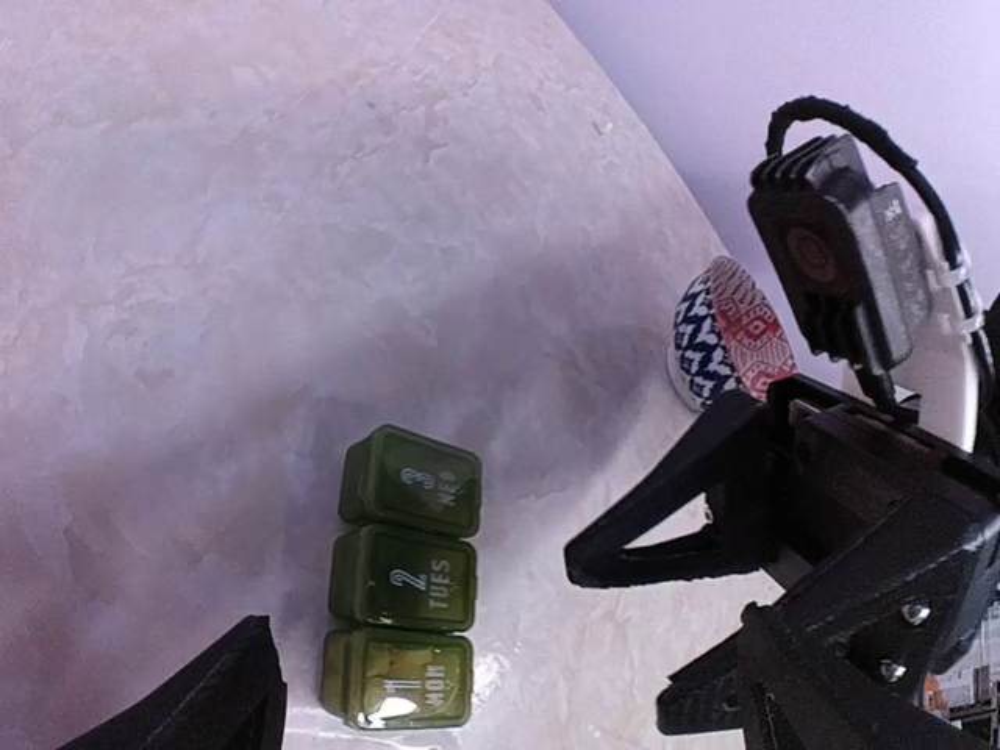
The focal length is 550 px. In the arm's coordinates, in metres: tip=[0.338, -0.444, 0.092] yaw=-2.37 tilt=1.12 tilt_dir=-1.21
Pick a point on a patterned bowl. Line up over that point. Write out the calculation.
Patterned bowl: at (752, 336)
Spot straight below the gripper: (377, 649)
Gap right in the image ≈ 0.254 m
Gap up in the image ≈ 0.195 m
Image right, in the arm's axes = (cos(yaw), sin(yaw)) = (cos(-2.37), sin(-2.37)) = (-0.717, -0.697)
Image up, in the arm's axes = (-sin(yaw), cos(yaw)) = (0.697, -0.717)
Move = gap right × image right + gap up × image up = 0.254 × (-0.717, -0.697) + 0.195 × (0.697, -0.717) = (-0.046, -0.317) m
Goal = tip + move = (0.338, -0.444) + (-0.046, -0.317) = (0.292, -0.761) m
Length of the move = √((-0.046)² + (-0.317)²) = 0.320 m
Already lined up (within 0.02 m)? 0.320 ≥ 0.02, so no
